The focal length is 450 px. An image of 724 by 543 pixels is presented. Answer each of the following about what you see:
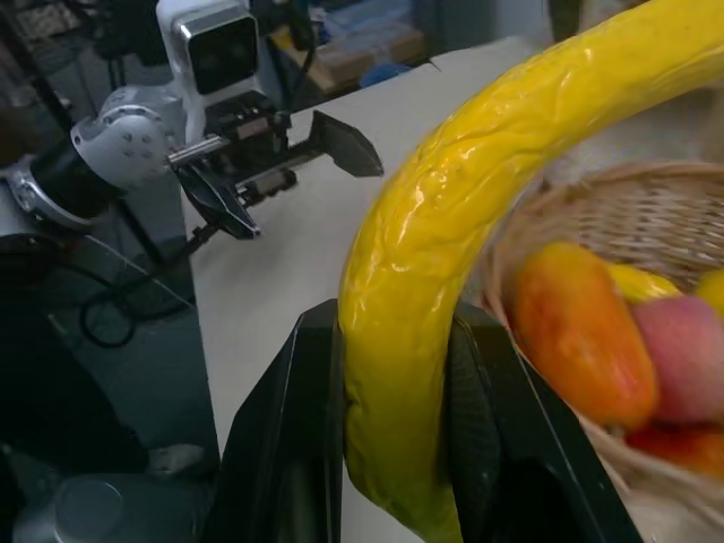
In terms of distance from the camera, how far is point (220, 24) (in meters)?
0.230

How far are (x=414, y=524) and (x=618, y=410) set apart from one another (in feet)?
0.518

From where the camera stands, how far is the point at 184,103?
10.46 inches

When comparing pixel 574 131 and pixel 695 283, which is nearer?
pixel 574 131

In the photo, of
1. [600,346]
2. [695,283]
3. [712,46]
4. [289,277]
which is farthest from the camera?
[289,277]

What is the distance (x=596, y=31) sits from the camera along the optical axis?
0.077 m

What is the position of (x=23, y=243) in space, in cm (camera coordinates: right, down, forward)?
(-24.1, -2.0, 32.1)

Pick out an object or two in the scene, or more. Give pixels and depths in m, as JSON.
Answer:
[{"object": "banana", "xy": [451, 226], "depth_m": 0.073}]

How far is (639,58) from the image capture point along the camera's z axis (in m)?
0.072

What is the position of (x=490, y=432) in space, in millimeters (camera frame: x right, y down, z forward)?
(19, 22, 61)

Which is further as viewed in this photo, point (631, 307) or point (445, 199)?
point (631, 307)

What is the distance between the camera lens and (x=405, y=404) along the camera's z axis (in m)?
0.074

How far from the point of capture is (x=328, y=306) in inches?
3.38

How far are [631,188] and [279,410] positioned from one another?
0.958ft

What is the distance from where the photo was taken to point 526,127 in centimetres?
7.3

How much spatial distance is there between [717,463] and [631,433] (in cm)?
3.2

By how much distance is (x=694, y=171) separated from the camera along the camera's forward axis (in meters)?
0.269

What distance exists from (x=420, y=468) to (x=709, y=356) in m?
0.189
